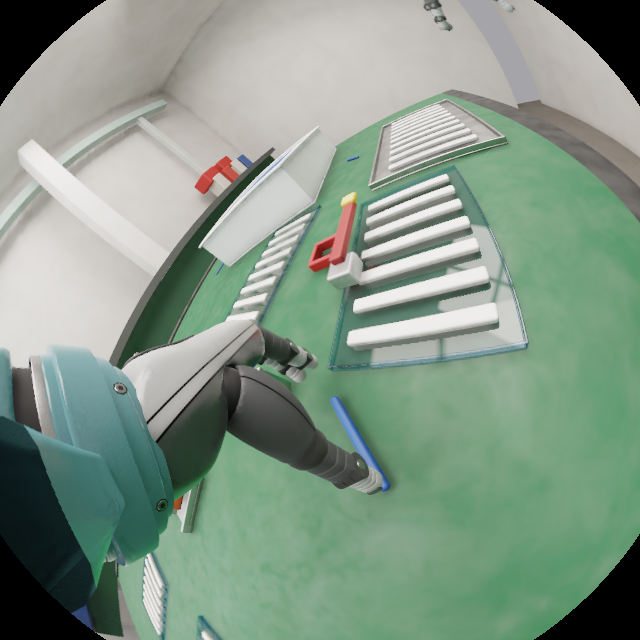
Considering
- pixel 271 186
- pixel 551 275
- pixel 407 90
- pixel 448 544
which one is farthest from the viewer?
pixel 407 90

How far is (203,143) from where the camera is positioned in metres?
2.236

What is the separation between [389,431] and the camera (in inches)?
6.33

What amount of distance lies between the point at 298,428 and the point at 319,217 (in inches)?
19.19

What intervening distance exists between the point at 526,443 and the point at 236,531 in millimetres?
304

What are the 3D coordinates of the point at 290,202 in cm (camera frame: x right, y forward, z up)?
(-8.0, 57.2, 31.9)

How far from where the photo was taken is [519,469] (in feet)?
0.273

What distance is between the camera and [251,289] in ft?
1.602

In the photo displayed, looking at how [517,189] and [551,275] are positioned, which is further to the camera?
[517,189]

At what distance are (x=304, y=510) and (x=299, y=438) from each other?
0.479 ft

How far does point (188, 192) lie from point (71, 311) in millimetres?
1770

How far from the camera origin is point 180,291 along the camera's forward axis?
4.321ft

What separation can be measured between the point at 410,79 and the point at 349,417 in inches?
124.78

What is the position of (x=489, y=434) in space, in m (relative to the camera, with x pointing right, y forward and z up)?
(0.111, 0.110, -0.075)

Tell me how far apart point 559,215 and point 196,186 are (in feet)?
9.156

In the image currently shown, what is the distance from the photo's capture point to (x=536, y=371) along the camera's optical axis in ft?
0.348

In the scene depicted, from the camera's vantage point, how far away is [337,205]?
0.462m

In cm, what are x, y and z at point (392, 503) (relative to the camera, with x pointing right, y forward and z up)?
(5.2, 12.5, -13.2)

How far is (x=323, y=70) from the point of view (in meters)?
1.538

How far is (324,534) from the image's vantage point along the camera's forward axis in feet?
0.444

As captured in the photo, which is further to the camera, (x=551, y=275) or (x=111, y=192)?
(x=111, y=192)

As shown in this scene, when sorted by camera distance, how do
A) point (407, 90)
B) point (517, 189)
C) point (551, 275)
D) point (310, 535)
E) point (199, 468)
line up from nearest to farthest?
point (199, 468) < point (551, 275) < point (310, 535) < point (517, 189) < point (407, 90)

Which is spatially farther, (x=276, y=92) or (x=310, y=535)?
(x=276, y=92)
